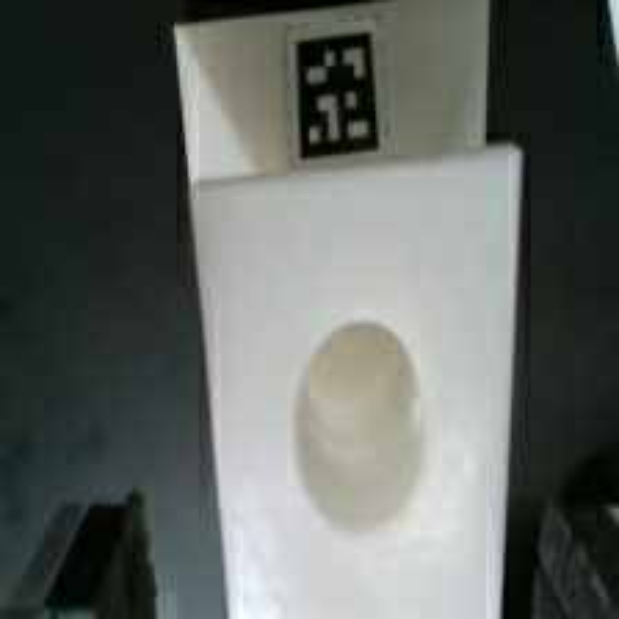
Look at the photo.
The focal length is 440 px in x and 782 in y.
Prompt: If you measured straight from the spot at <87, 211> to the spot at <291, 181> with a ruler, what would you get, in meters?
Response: 0.092

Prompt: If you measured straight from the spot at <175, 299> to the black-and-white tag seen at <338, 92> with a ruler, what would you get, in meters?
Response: 0.065

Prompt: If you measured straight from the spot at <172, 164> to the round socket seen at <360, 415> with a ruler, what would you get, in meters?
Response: 0.075

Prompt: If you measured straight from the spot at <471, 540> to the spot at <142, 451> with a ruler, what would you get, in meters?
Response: 0.113

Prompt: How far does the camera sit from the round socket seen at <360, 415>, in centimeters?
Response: 10.5

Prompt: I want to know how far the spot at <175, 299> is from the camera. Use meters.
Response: 0.144

